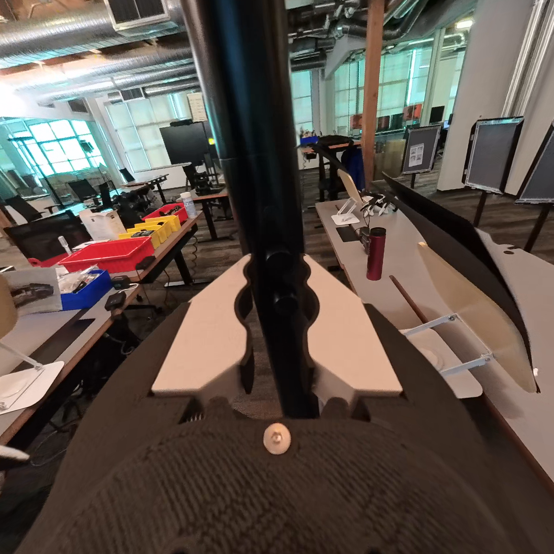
the point at x=84, y=245 camera distance (inches): 61
the point at x=38, y=247 observed depth (inches): 72
the point at x=301, y=391 distance to camera (inches): 10
far object the point at x=76, y=521 vs the point at x=200, y=369: point at x=200, y=369
the point at x=126, y=190 depth value (inches): 196
